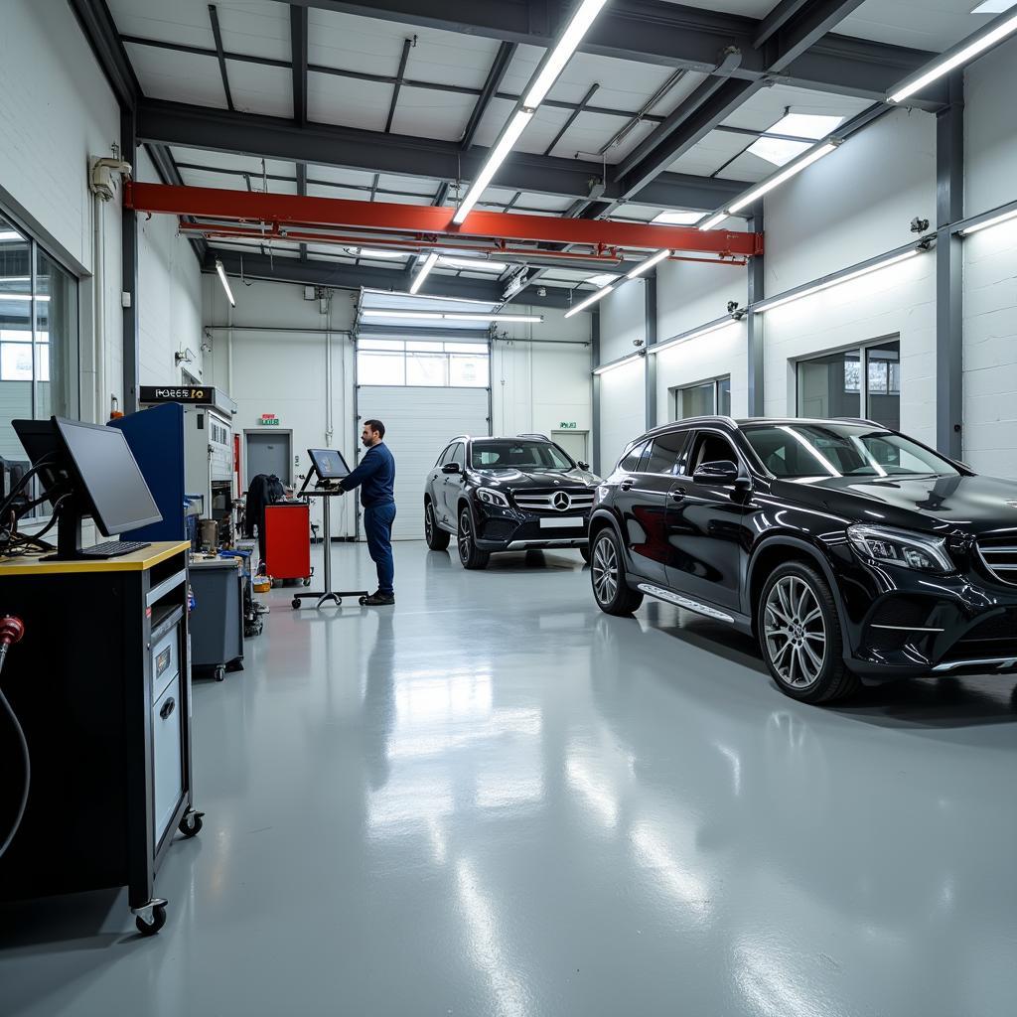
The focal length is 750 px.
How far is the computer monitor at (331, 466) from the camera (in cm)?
675.0
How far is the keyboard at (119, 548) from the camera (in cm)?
211.4
